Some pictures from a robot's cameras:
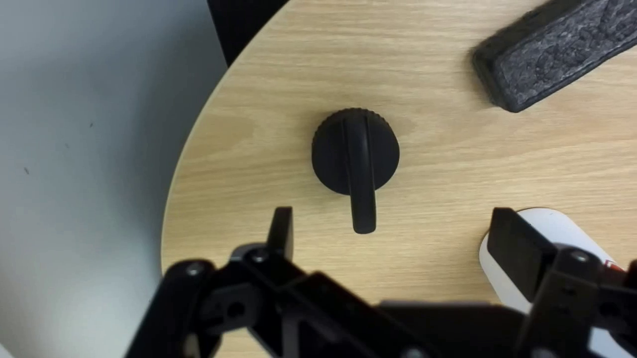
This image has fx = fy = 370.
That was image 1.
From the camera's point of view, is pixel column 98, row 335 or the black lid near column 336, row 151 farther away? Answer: Farther: pixel column 98, row 335
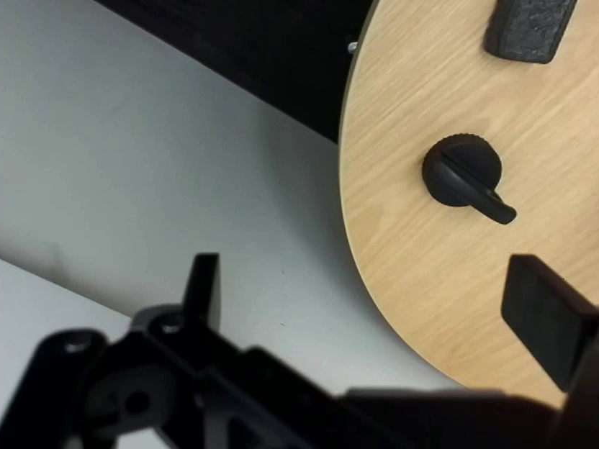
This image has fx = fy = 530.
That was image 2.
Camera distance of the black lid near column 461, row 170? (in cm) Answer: I'd estimate 47.5 cm.
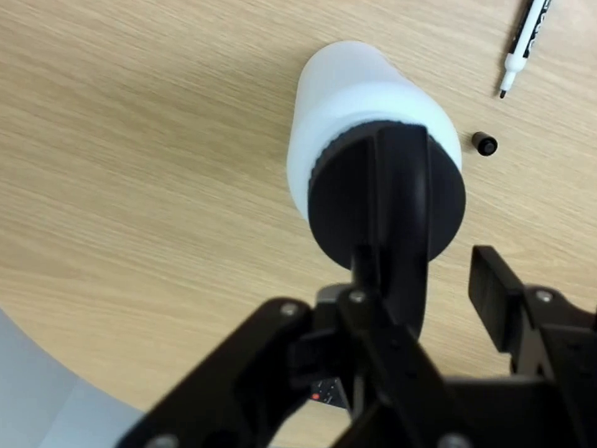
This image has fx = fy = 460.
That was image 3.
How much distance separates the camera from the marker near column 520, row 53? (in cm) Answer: 37.0 cm from the camera.
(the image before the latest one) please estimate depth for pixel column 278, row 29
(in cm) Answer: Roughly 107.7 cm from the viewpoint.
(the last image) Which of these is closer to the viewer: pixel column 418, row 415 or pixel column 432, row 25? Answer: Pixel column 418, row 415, I think.
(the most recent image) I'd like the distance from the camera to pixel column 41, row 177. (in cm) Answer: 44.5 cm from the camera.
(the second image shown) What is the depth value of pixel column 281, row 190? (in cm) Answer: I'd say 83.6 cm.
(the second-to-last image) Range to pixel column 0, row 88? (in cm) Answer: It's roughly 59.5 cm from the lens.
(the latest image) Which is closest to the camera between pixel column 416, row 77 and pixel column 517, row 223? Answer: Should be pixel column 416, row 77.
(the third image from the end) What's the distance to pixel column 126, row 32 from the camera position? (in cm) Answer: That's 44.0 cm.
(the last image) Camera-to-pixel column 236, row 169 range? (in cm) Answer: I'd say 44.0 cm.
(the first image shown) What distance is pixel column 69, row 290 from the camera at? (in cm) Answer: About 28.9 cm from the camera.
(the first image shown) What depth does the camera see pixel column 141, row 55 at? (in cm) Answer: Maybe 46.3 cm.
